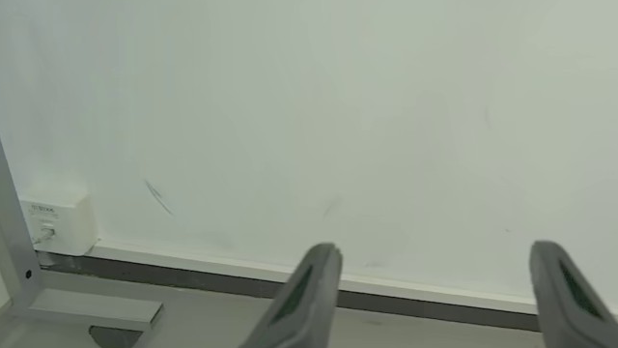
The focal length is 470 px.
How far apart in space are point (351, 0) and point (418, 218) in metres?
0.320

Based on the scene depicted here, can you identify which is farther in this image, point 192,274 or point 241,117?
point 192,274

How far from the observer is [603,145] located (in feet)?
1.937

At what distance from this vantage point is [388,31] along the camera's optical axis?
1.965 feet

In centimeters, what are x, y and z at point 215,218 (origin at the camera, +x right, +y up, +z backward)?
(-13.9, -7.2, -78.1)

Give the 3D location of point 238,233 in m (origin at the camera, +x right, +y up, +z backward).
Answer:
(-0.106, -0.096, -0.787)

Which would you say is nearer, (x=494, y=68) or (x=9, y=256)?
(x=494, y=68)

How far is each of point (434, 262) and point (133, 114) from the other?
488 mm

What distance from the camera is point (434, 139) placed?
0.645 metres

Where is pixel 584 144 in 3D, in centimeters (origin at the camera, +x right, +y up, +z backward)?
(38.1, 4.5, -59.6)

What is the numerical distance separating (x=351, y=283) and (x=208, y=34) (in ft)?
1.378

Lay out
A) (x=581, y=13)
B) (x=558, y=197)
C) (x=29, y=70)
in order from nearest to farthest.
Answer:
1. (x=581, y=13)
2. (x=558, y=197)
3. (x=29, y=70)

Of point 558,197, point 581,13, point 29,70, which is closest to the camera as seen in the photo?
point 581,13

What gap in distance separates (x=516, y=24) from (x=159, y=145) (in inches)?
20.36

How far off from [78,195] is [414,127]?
51.3cm

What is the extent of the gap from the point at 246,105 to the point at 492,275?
460mm

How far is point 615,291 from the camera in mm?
684

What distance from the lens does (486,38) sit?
57.3 cm

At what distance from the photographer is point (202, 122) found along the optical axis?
0.713 metres

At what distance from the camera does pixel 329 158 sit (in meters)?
0.693

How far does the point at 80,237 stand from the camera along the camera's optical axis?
79.9 centimetres

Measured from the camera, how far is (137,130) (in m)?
0.741

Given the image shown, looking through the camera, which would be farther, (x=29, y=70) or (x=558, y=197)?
(x=29, y=70)
